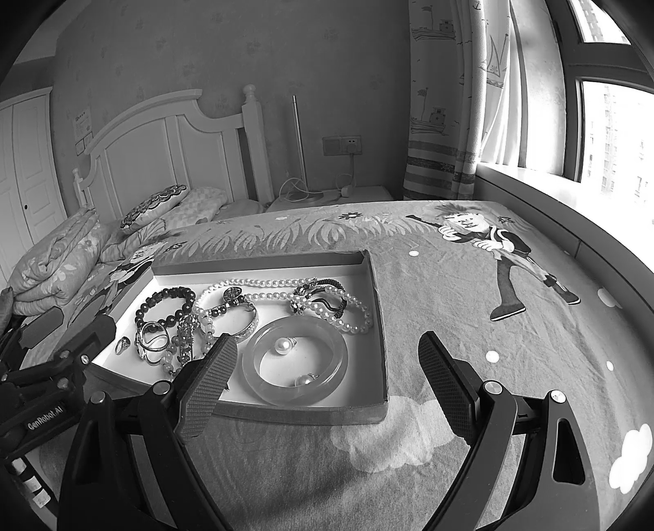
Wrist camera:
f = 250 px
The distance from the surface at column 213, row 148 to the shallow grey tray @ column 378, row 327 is 1186 mm.
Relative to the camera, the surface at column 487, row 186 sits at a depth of 525 mm.
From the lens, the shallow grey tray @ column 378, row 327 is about 177 mm away.
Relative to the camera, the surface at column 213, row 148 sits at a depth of 1001 mm.
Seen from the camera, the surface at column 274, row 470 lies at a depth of 114 mm.
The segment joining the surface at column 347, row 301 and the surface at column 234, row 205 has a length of 994 mm.
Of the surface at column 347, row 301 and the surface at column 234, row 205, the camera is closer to the surface at column 347, row 301.
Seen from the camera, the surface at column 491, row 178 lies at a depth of 507 mm.
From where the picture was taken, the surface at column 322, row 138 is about 1013 mm away.
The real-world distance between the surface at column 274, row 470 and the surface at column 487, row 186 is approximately 688 mm.
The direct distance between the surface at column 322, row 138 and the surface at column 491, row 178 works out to 757 mm.
